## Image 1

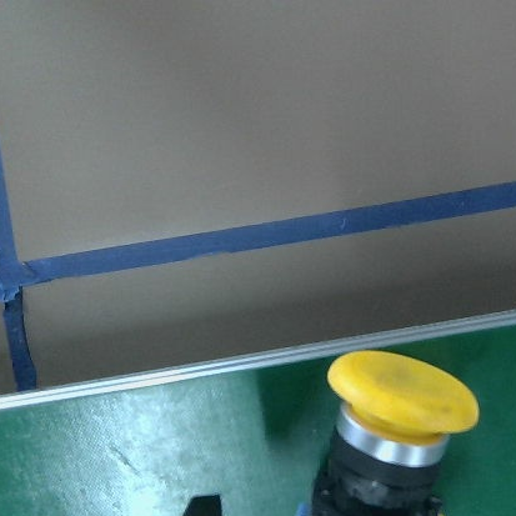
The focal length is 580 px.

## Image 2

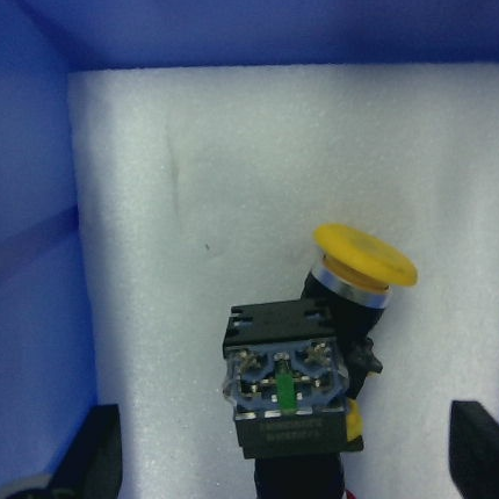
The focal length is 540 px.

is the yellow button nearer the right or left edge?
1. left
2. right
2
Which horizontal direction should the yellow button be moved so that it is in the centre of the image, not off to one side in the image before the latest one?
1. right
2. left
2
